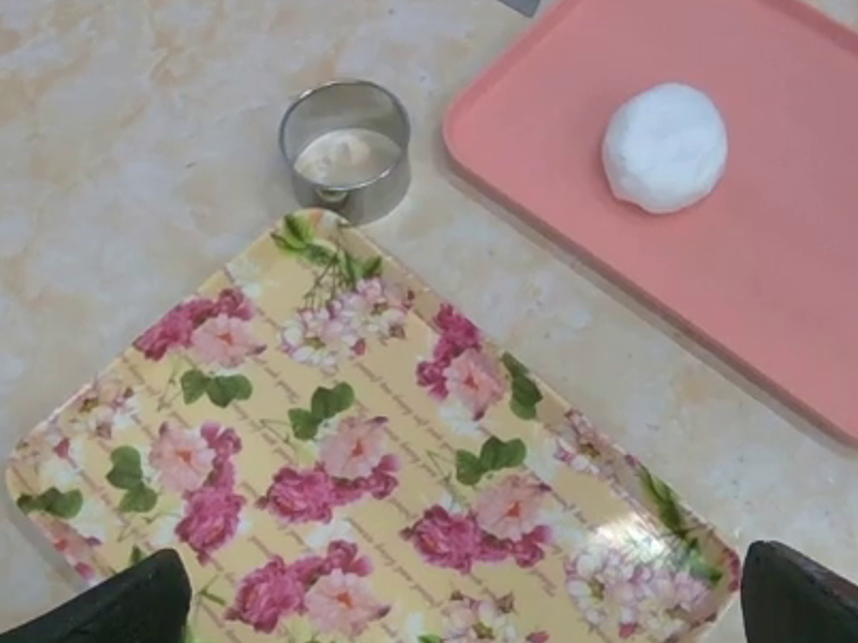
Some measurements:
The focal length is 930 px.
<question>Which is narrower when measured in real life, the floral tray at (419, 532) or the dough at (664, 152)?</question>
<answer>The dough</answer>
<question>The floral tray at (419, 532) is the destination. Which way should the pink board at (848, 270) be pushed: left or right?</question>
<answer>Left</answer>
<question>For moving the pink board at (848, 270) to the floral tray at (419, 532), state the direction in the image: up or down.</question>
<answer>Down</answer>
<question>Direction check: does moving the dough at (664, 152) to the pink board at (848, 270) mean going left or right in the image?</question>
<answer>Right</answer>
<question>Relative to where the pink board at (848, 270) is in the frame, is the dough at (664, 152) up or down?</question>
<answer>Up</answer>
